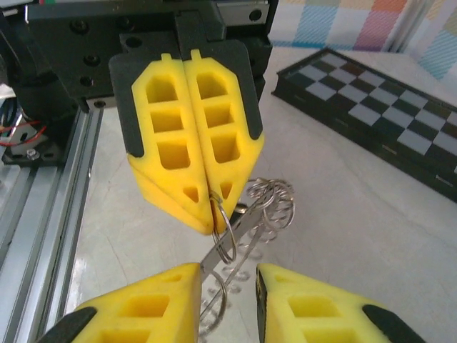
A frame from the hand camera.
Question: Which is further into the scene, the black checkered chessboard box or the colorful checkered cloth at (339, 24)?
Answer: the colorful checkered cloth

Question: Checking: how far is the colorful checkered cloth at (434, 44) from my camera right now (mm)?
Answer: approximately 657 mm

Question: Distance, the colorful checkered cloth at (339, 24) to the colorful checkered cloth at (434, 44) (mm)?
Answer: approximately 222 mm

